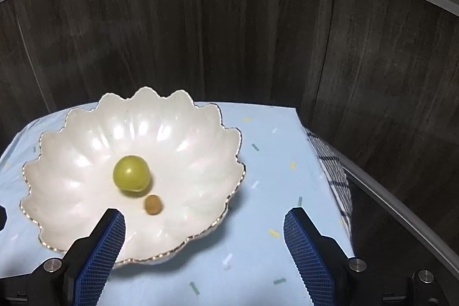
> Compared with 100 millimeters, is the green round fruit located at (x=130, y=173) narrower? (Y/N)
Y.
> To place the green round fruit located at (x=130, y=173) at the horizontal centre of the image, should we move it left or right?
Right.
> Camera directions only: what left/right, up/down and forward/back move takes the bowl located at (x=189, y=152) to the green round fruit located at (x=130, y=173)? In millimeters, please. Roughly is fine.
Left 69 millimeters / down 24 millimeters / back 65 millimeters.
